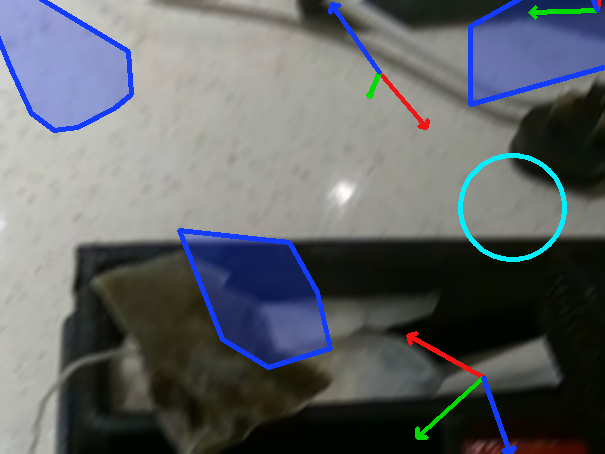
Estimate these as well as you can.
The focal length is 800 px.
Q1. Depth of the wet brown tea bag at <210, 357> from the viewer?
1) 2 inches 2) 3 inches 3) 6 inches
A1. 3

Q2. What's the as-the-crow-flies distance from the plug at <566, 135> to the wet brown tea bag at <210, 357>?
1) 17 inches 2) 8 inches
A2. 2

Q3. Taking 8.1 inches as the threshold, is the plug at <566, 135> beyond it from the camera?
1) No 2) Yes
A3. 2

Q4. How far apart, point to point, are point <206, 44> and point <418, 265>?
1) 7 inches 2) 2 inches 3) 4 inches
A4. 1

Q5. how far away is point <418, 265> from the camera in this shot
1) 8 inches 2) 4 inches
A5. 1

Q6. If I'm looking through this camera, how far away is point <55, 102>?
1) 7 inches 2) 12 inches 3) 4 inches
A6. 2

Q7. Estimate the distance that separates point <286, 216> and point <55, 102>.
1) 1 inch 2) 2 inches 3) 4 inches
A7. 3

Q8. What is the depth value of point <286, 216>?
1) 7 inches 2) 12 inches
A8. 2

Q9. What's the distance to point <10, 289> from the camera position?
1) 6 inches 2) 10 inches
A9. 2

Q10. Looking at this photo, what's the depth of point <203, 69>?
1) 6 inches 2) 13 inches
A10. 2

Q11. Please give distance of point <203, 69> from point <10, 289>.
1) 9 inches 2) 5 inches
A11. 2

